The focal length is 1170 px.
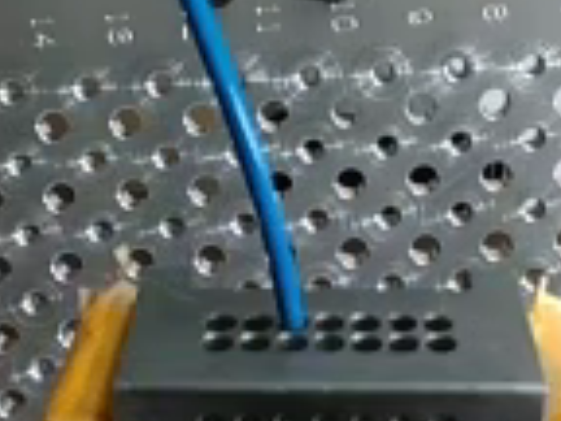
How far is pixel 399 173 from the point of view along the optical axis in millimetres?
319

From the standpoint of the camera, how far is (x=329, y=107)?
315 millimetres

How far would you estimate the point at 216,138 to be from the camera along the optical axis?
1.043 feet

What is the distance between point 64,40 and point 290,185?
0.07 metres

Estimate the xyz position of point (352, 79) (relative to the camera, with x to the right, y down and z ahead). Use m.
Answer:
(0.019, -0.035, 0.312)

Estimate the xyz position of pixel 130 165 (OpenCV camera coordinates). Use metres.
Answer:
(-0.041, -0.012, 0.321)

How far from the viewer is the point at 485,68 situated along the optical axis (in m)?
0.31

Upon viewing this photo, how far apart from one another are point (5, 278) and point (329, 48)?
0.364 ft

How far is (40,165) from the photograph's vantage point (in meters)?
0.32

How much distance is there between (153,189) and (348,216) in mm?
54

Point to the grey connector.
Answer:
(325, 348)

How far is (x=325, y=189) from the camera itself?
32.1 centimetres

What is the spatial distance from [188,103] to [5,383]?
3.84 inches

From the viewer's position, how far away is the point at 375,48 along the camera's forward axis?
0.31 metres

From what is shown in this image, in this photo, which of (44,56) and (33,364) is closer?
(44,56)

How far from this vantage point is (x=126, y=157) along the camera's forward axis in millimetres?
320
